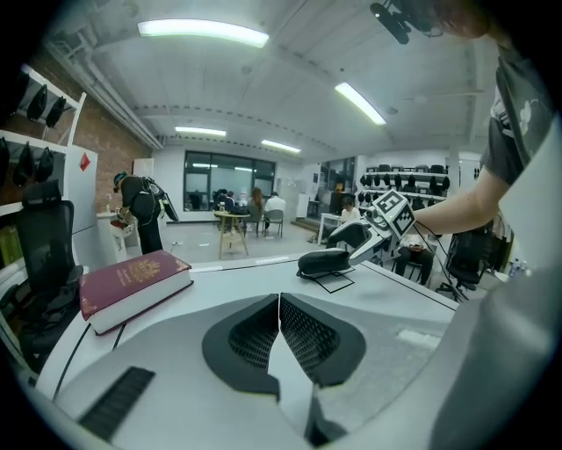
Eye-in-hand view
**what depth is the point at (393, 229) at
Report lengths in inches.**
The camera is 8.9in from the point at (393, 229).

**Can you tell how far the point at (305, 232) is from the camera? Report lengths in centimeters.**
It's about 441.0cm away.

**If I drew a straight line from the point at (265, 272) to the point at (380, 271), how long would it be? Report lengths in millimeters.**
It comes to 383mm.

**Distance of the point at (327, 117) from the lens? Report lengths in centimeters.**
Looks like 232.6cm.

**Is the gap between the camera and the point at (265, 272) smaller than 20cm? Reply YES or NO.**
NO

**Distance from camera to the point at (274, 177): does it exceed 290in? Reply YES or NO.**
NO

